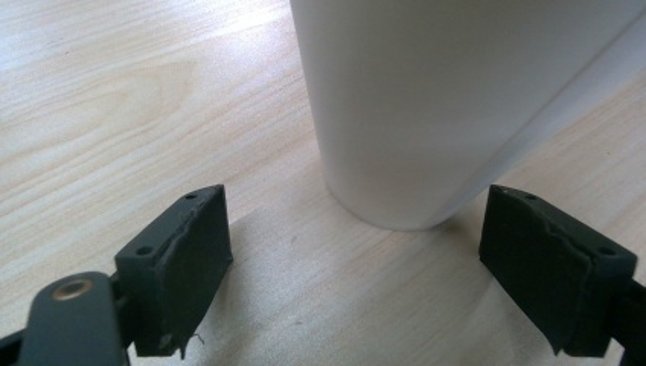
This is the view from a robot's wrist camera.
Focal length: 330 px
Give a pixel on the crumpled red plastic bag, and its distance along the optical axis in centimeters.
not in frame
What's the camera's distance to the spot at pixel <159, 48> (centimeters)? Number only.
15.5
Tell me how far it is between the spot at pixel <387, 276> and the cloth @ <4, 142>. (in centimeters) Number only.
not in the image
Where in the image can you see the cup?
<427, 98>
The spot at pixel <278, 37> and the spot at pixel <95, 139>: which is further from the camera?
spot at pixel <278, 37>
